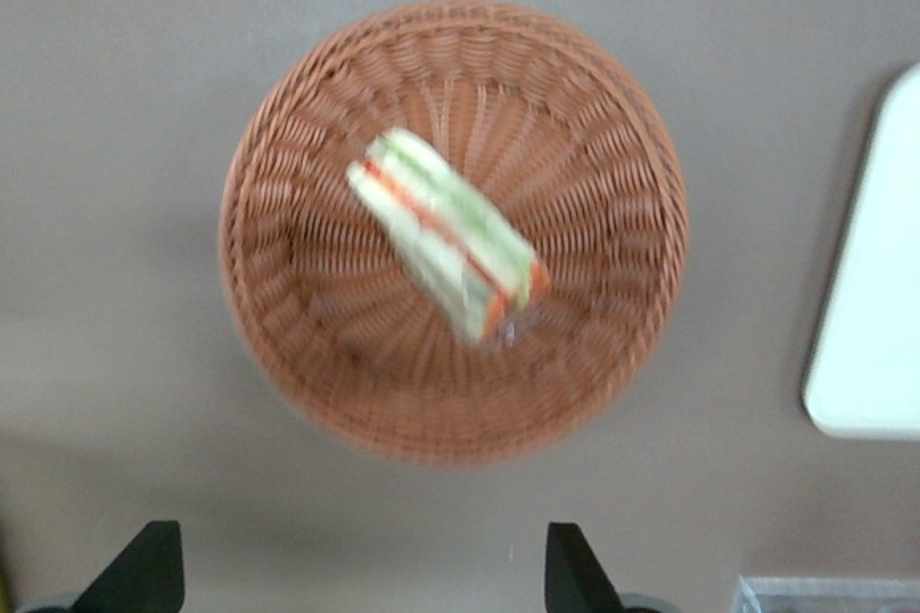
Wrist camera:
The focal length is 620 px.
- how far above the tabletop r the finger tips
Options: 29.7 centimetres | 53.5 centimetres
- 29.7 centimetres
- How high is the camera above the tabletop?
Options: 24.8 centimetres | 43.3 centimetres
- 43.3 centimetres
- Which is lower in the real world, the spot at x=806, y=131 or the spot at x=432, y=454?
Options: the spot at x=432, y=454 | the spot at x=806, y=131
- the spot at x=806, y=131
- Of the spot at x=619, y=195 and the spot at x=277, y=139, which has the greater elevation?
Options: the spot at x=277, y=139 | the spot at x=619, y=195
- the spot at x=277, y=139
